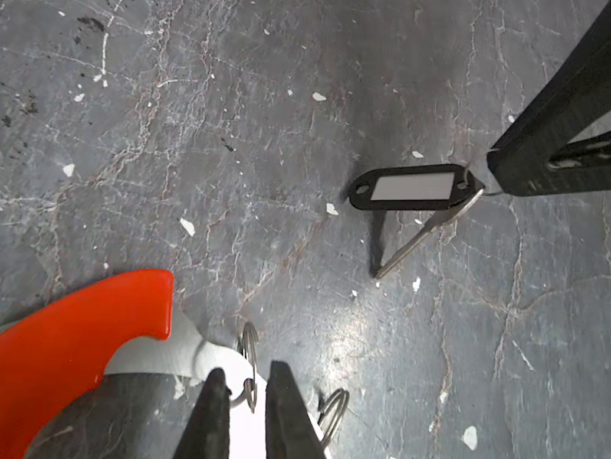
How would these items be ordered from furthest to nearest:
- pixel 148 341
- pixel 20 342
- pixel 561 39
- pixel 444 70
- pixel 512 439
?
pixel 561 39, pixel 444 70, pixel 512 439, pixel 148 341, pixel 20 342

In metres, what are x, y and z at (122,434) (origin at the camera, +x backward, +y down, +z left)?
(-0.121, 0.056, 0.055)

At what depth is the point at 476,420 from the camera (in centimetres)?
18.2

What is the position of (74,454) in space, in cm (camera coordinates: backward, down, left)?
(-11.5, 5.9, 6.6)

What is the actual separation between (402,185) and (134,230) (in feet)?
0.34

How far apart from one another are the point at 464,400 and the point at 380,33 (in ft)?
0.54

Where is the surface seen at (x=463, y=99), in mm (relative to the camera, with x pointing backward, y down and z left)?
(-227, -69, -86)

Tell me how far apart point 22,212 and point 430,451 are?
6.52 inches

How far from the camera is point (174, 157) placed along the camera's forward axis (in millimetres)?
144

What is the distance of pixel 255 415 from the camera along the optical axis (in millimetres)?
141

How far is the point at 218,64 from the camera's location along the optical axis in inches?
6.33

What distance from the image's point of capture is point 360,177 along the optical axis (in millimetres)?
176

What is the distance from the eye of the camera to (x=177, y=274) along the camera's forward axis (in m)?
0.14

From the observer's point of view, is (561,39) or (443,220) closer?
(443,220)

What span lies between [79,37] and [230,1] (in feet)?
0.23

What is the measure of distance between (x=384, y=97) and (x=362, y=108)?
0.054 feet

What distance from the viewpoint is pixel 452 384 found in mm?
180

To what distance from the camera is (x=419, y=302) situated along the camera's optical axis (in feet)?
0.60

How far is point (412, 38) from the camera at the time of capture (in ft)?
0.72

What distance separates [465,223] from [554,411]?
0.265ft

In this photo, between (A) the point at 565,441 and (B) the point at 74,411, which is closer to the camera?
(B) the point at 74,411

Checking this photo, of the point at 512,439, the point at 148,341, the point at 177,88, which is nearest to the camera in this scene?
the point at 148,341

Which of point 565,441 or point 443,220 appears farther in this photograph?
point 565,441
